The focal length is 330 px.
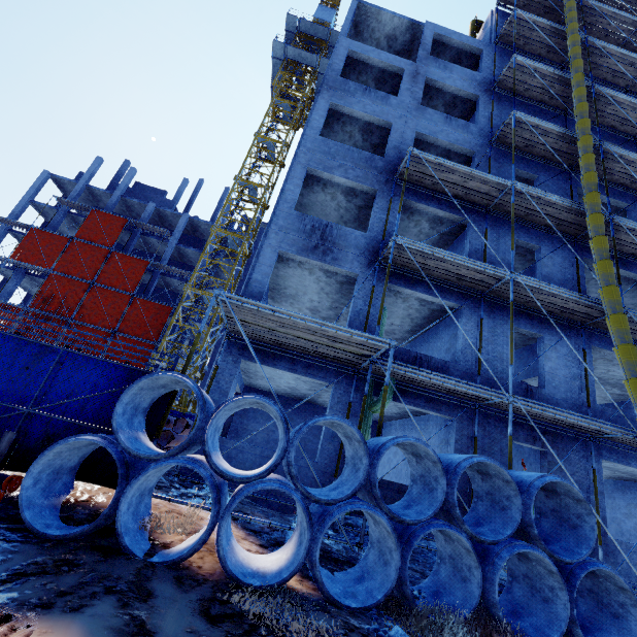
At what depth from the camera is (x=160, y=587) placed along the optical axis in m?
3.59

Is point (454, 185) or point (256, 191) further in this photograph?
point (256, 191)

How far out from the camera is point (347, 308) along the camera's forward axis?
15.4 m

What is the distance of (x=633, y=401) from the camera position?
26.9 feet

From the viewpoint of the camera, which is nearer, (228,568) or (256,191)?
(228,568)

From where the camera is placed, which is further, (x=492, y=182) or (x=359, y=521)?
(x=492, y=182)

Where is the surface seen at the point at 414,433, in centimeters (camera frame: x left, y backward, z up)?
(-404, -1372, -479)

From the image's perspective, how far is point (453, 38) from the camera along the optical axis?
17851mm

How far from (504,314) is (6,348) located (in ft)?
45.2

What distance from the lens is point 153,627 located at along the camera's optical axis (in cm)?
296

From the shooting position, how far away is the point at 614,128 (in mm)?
16778

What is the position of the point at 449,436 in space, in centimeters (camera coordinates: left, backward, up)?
(-415, -1035, -372)

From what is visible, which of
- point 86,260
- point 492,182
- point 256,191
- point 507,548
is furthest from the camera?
point 86,260

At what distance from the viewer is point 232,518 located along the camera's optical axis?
21.1 ft

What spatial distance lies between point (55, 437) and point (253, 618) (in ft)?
14.7

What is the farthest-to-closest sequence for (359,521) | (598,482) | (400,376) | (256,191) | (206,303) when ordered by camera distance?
(256,191) → (206,303) → (598,482) → (400,376) → (359,521)

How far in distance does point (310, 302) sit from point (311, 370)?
20.1 ft

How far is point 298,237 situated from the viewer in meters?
11.7

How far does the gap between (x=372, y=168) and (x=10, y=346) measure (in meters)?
12.6

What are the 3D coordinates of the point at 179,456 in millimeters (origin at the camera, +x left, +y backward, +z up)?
(1976, -4738, -1963)

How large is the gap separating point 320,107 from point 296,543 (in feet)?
51.0

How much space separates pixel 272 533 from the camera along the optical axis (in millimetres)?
6252

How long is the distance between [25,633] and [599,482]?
13845 millimetres
